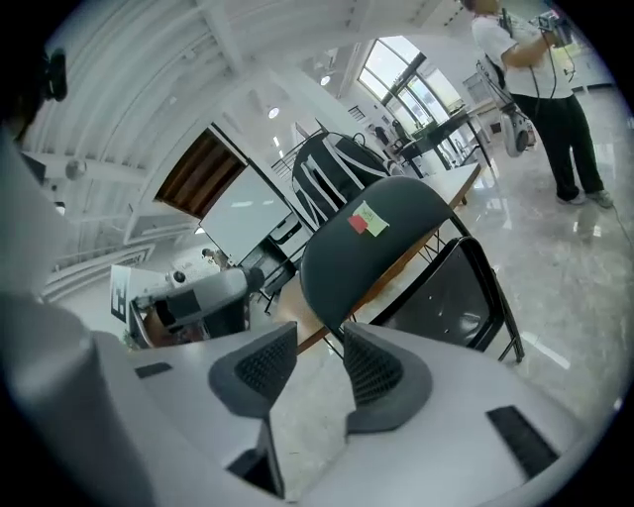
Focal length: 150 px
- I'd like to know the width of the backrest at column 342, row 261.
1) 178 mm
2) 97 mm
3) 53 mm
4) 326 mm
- 1
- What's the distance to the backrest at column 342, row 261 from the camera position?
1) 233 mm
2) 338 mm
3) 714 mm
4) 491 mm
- 2
